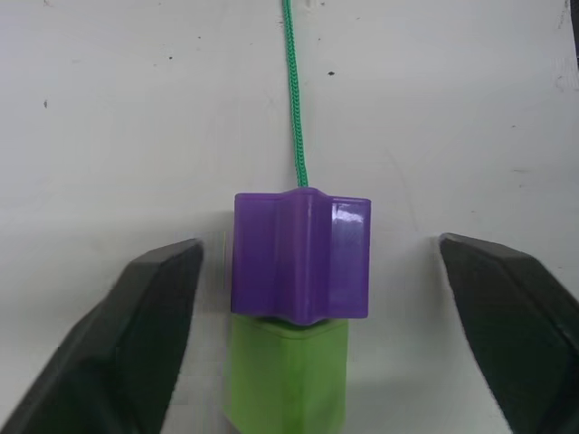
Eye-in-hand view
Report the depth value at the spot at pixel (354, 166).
Somewhere near 10.9 centimeters.
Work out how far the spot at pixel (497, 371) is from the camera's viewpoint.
Depth: 7.6 centimeters.
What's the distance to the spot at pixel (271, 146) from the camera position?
The camera is 10.8 centimeters from the spot at pixel (271, 146).
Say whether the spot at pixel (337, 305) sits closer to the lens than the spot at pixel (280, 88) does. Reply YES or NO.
YES
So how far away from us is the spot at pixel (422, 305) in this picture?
It's about 10.3 centimeters away.
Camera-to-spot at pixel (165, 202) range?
It's roughly 10.4 centimeters from the lens.
